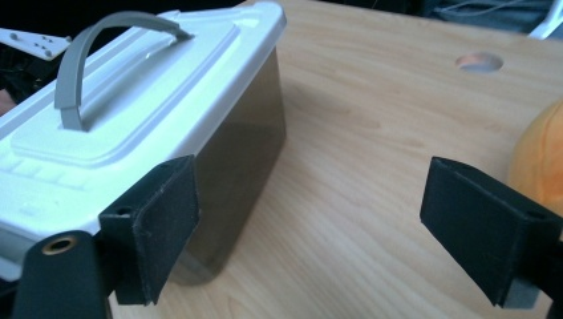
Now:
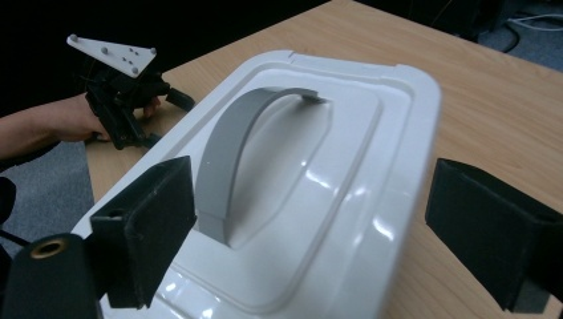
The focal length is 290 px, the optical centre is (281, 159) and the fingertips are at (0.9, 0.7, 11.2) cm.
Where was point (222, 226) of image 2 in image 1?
[76, 114]
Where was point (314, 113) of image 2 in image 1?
[180, 44]
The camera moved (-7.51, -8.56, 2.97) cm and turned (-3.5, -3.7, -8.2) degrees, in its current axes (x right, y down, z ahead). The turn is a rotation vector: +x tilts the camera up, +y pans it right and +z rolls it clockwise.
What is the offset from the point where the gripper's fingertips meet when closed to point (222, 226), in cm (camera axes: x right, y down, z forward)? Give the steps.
Match in image 1: (76, 114)
Lens distortion: small
Without the rotation = (76, 114) rotated by (3.5, 3.7, 8.2) degrees = (110, 71)
Shift in y = 71 - 226 = -155 px
Pixels from centre = 71 - 159 = -88 px
Depth = (focal length · move down - pixels from centre · move ahead) / shift = (290 · (-8.56) - (-88) · 2.97) / (-155) = (-2482.4 - (-261.36)) / (-155) = -2221.04 / (-155) = 14.3 cm
Right of the camera = (x - centre x) · depth / focal length = (222 - 281) · 14.3 / 290 = -2.9 cm
Down from the camera = (y - centre y) · depth / focal length = (226 - 159) · 14.3 / 290 = 3.3 cm
Offset = (right, down, depth) - fingertips = (-2.9, 3.3, 14.3) - (0.9, 0.7, 11.2) = (-3.8, 2.6, 3.1) cm
Between the fingers? no
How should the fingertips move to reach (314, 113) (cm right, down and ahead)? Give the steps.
Match in image 1: (180, 44)
Lens distortion: small
Without the rotation = (180, 44) rotated by (3.5, 3.7, 8.2) degrees = (217, 13)
Shift in y = 13 - 113 = -100 px
Pixels from centre = 13 - 159 = -146 px
Depth = (focal length · move down - pixels from centre · move ahead) / shift = (290 · (-8.56) - (-146) · 2.97) / (-100) = (-2482.4 - (-433.62)) / (-100) = -2048.78 / (-100) = 20.5 cm
Right of the camera = (x - centre x) · depth / focal length = (314 - 281) · 20.5 / 290 = 2.3 cm
Down from the camera = (y - centre y) · depth / focal length = (113 - 159) · 20.5 / 290 = -3.3 cm
Offset = (right, down, depth) - fingertips = (2.3, -3.3, 20.5) - (0.9, 0.7, 11.2) = (1.4, -4.0, 9.3) cm
Between the fingers? no
